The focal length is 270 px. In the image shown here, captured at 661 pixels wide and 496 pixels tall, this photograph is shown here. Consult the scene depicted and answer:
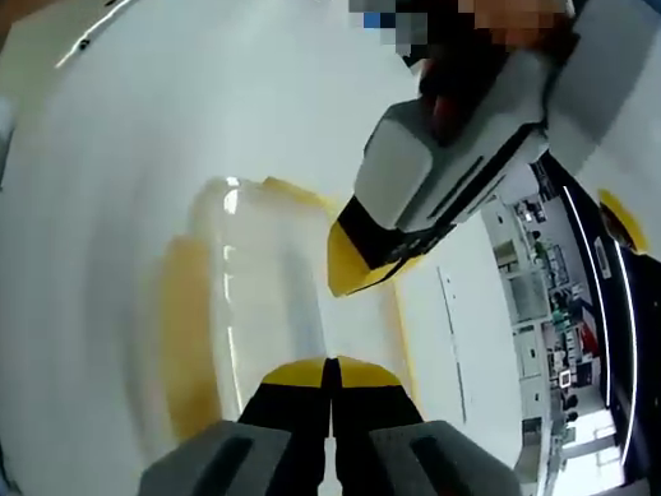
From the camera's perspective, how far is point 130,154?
6.14 inches

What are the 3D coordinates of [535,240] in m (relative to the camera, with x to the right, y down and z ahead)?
(4.269, -0.130, 4.436)

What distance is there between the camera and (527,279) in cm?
163.6

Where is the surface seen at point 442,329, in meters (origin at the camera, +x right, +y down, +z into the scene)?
(0.178, 0.131, 0.392)

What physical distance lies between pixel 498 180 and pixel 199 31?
1.304 feet

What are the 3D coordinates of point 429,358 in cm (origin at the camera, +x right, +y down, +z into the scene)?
(13.9, 15.7, 33.9)

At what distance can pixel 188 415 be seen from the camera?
0.130 metres

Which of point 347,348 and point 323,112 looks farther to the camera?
point 323,112

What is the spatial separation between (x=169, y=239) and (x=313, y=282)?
0.432 feet

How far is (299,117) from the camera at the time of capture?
12.72 inches

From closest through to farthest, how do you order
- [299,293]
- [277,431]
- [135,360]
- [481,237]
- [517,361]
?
[277,431] < [135,360] < [299,293] < [481,237] < [517,361]

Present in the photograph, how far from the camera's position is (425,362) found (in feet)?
1.082

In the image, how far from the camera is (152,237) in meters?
0.156

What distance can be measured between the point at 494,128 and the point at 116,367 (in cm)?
20.3

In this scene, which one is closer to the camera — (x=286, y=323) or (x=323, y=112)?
(x=286, y=323)

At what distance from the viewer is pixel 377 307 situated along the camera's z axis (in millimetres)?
297

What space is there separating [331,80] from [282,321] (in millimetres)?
450

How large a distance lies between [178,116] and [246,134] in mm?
76

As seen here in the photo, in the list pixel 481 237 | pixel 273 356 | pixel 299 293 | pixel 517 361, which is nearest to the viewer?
pixel 273 356

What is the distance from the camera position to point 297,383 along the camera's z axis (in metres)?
0.085

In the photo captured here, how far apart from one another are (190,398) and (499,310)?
0.863 meters

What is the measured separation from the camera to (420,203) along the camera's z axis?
7.0cm

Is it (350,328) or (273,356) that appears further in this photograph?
(350,328)
